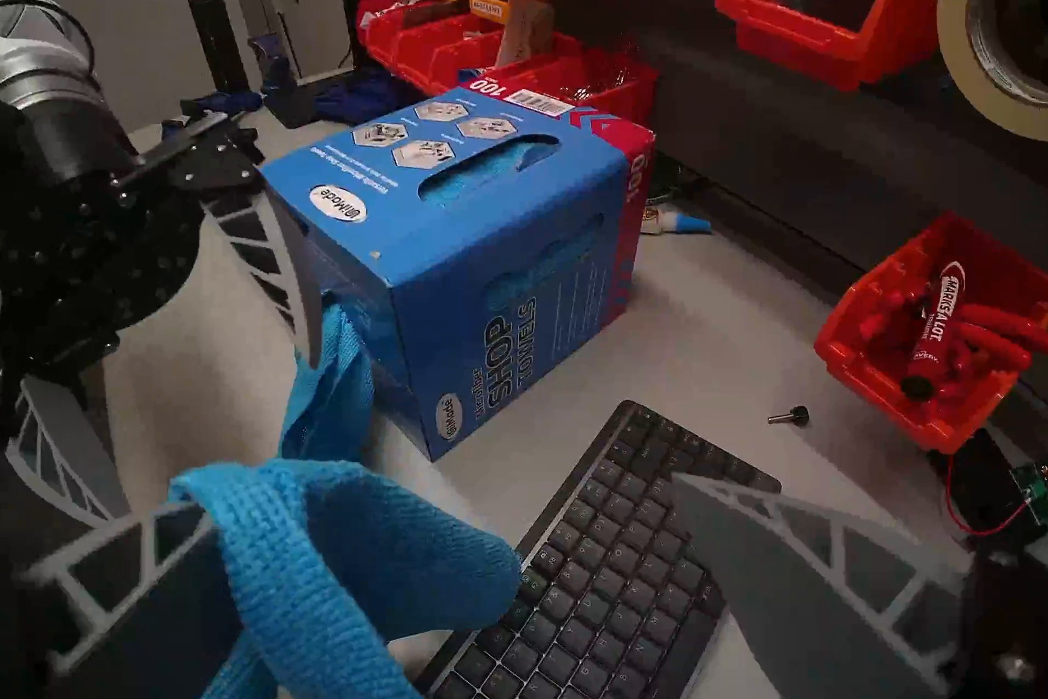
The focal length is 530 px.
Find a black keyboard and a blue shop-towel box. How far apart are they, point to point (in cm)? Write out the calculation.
Black keyboard: at (594, 596), depth ≈ 31.1 cm
Blue shop-towel box: at (481, 226), depth ≈ 31.1 cm
Gap across the image ≈ 23.0 cm
Depth gap = 31.1 − 31.1 = 0.0 cm
Total distance = √(gap across the image² + depth gap²) = √(23.0² + 0.0²) = 23.0 cm
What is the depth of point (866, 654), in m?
0.056
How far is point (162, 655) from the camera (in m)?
0.063
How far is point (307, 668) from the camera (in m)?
0.080
